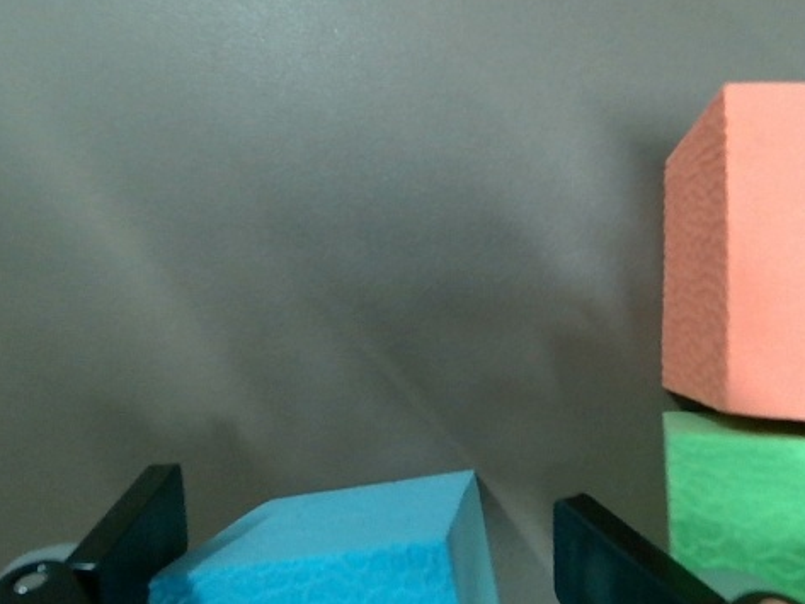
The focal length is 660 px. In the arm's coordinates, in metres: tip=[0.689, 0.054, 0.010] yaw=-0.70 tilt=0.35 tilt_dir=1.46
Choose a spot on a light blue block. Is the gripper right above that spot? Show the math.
Light blue block: at (387, 560)
Spot straight below the gripper: (392, 462)
Gap right in the picture ≈ 0.014 m
Gap up in the picture ≈ -0.005 m
Picture right, in the arm's axes = (cos(yaw), sin(yaw)) = (cos(-0.70), sin(-0.70)) = (0.765, -0.644)
Picture up, in the arm's axes = (-sin(yaw), cos(yaw)) = (0.644, 0.765)
Move = gap right · picture right + gap up · picture up = 0.014 · (0.765, -0.644) + (-0.005) · (0.644, 0.765) = (0.007, -0.013) m
New position = tip + move = (0.689, 0.054) + (0.007, -0.013) = (0.696, 0.041) m
Distance to move = √(0.007² + (-0.013)²) = 0.015 m
Lined up (within 0.02 m)? 0.015 < 0.02, so yes
